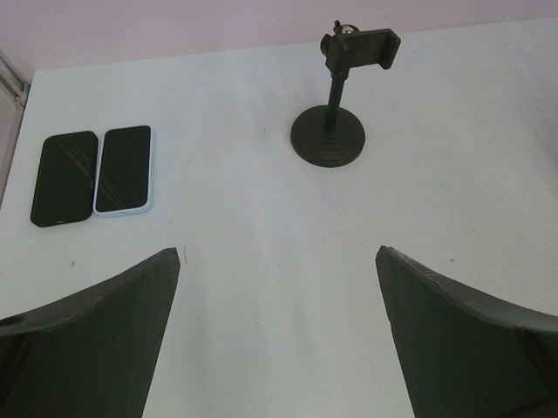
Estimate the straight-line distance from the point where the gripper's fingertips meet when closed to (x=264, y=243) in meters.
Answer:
0.289

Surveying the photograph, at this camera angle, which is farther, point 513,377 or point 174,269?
point 174,269

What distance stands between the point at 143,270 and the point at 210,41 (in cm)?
58.0

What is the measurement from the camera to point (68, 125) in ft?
1.720

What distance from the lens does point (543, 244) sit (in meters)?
0.442

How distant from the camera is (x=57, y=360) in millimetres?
70

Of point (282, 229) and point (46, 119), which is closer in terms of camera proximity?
point (282, 229)

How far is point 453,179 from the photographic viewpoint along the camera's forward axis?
0.489 metres

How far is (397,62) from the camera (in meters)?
0.609

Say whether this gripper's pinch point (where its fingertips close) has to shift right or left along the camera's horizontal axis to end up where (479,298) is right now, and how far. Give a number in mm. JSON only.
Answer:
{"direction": "right", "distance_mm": 54}

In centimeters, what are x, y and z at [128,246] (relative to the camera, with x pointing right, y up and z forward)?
(-19.5, -4.4, 43.0)

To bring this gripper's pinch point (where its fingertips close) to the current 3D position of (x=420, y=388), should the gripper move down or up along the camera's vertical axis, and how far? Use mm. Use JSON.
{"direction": "down", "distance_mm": 37}

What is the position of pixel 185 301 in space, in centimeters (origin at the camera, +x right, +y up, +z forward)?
(-11.4, -10.6, 39.9)

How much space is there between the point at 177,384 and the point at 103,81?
0.497m

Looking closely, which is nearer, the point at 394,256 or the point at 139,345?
the point at 139,345

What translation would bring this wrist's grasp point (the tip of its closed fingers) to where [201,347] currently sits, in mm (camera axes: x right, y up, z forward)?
(-87, -133, 225)

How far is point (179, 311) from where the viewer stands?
39.3 cm

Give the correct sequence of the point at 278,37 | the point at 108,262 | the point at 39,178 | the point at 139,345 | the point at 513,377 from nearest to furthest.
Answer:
the point at 513,377
the point at 139,345
the point at 108,262
the point at 39,178
the point at 278,37

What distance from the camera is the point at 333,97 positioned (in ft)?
1.465

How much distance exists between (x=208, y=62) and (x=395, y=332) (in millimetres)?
592

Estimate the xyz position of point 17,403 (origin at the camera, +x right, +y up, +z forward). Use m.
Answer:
(-0.049, -0.036, 0.063)

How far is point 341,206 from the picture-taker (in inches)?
18.30

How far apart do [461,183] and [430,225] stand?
0.297ft

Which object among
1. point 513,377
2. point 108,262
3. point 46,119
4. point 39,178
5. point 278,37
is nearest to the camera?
point 513,377

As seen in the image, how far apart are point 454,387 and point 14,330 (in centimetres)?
9.9

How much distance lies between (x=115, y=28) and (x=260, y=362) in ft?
1.812

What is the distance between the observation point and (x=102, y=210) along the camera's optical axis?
0.444 m
